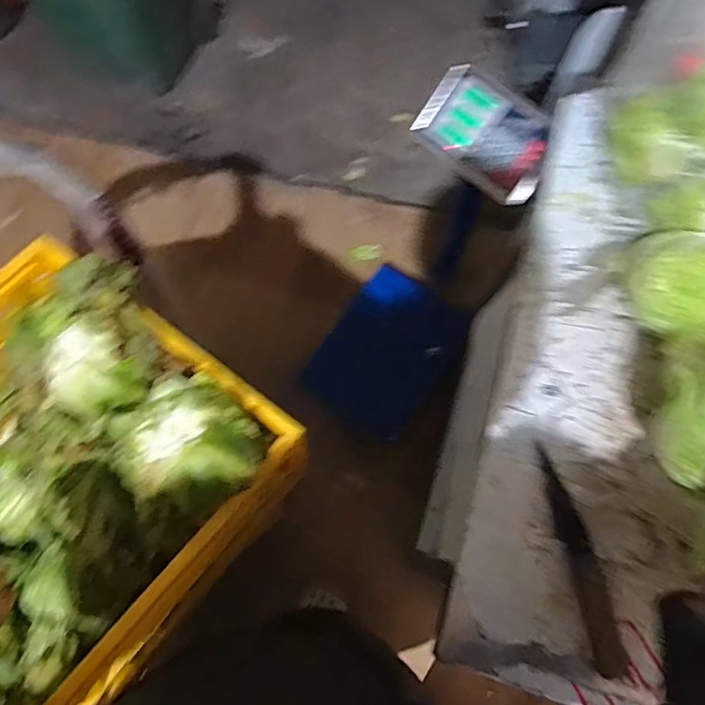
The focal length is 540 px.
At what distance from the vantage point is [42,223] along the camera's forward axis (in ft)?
5.339

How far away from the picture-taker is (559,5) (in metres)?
1.746

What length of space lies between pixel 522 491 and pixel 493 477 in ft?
0.108

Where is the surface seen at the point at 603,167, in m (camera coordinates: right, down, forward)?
(0.328, -0.242, 0.700)

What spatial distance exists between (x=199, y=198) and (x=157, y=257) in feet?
0.736

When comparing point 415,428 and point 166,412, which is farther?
point 415,428

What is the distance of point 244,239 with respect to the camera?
1457 millimetres

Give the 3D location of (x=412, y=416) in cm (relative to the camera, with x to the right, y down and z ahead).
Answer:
(13.3, 14.3, 119.2)

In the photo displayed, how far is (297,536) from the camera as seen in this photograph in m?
1.165

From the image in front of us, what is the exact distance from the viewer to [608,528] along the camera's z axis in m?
0.565

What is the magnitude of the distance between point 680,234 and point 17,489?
85.7 cm

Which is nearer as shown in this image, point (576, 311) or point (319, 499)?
point (576, 311)

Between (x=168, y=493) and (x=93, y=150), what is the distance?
57.69 inches

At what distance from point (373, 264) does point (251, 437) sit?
94.2 cm

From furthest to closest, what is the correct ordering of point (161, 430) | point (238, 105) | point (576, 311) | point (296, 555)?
point (238, 105)
point (296, 555)
point (576, 311)
point (161, 430)

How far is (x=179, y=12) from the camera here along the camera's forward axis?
2.186m

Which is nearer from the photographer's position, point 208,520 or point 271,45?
point 208,520

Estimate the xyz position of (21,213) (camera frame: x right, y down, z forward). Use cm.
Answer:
(-96.7, -40.7, 157.2)

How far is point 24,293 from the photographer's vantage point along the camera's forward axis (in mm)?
636

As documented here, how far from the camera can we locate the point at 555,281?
2.112ft

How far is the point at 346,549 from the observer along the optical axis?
1164 millimetres

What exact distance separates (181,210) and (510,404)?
1.187 m

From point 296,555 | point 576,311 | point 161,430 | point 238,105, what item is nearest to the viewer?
point 161,430
